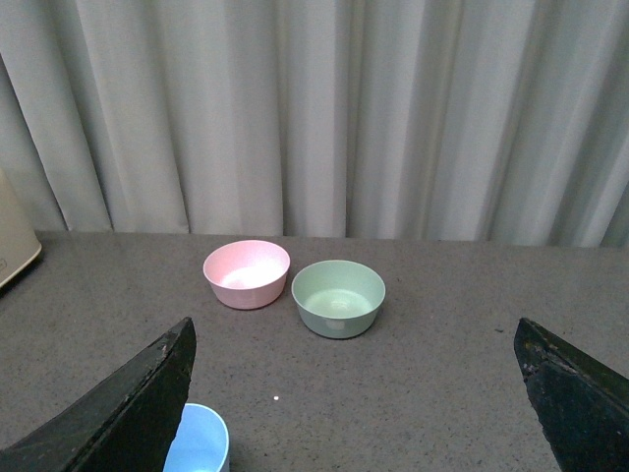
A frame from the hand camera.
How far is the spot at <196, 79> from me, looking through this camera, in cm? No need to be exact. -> 58
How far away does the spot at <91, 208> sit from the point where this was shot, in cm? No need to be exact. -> 69
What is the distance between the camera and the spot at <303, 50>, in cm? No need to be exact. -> 56
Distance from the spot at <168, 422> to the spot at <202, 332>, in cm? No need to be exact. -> 43
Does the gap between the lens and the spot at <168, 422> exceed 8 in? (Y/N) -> N
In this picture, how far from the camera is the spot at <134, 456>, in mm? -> 73
